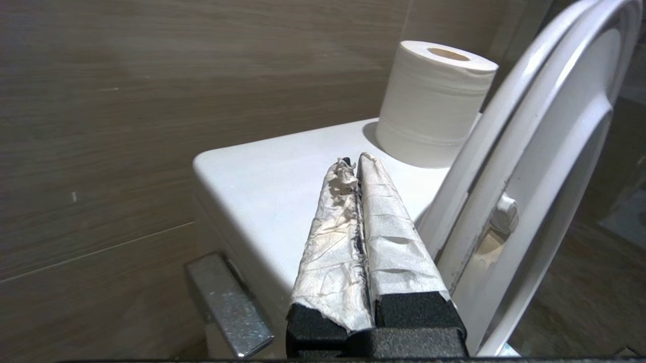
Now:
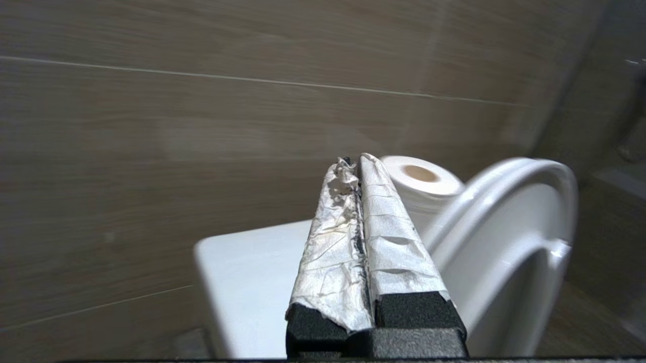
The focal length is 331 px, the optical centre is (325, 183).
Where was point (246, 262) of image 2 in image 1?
[258, 170]
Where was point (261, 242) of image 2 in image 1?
[270, 149]
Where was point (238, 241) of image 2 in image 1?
[243, 150]
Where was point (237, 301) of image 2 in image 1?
[258, 211]
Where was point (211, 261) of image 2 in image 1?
[214, 175]
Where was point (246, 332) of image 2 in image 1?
[278, 243]
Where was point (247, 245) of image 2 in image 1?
[254, 153]
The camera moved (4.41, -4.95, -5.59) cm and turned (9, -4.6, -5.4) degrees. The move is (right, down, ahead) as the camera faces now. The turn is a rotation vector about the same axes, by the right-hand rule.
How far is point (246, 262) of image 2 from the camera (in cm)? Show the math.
In image 1: (258, 170)
Lens distortion: small
Without the rotation = (258, 170) rotated by (-9, 4.6, 5.4) degrees = (284, 217)
Disparity in y = 217 - 262 = -45 px
Pixels from centre = 217 - 183 = 34 px
Depth = (focal length · move down - pixels from centre · move ahead) / disparity = (331 · (-4.95) - 34 · (-5.59)) / (-45) = (-1638.45 - (-190.06)) / (-45) = -1448.39 / (-45) = 32.2 cm
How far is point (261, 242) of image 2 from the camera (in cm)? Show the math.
In image 1: (270, 149)
Lens distortion: small
Without the rotation = (270, 149) rotated by (-9, 4.6, 5.4) degrees = (298, 197)
Disparity in y = 197 - 242 = -45 px
Pixels from centre = 197 - 183 = 14 px
Depth = (focal length · move down - pixels from centre · move ahead) / disparity = (331 · (-4.95) - 14 · (-5.59)) / (-45) = (-1638.45 - (-78.26)) / (-45) = -1560.19 / (-45) = 34.7 cm
